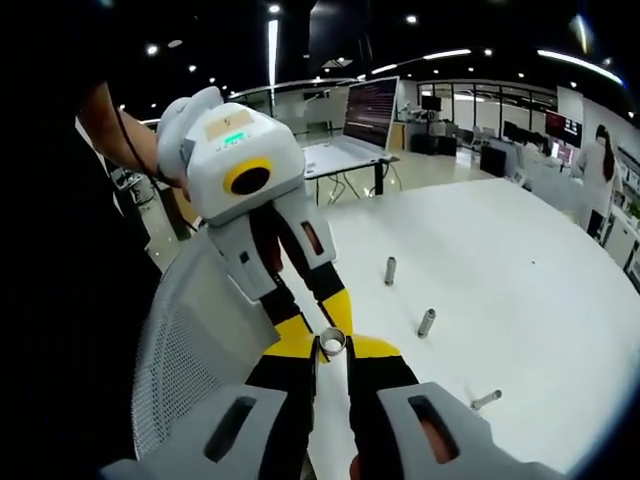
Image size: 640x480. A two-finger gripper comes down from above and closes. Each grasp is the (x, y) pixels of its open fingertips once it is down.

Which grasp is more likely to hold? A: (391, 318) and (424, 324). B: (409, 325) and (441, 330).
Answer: B

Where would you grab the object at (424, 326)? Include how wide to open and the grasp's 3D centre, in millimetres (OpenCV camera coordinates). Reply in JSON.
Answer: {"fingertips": [[419, 312], [432, 338]], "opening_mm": 49, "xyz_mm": [138, 114, 261]}

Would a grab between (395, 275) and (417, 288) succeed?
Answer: No

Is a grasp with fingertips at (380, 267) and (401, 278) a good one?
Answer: Yes

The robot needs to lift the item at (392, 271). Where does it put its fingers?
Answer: [[380, 271], [400, 273]]

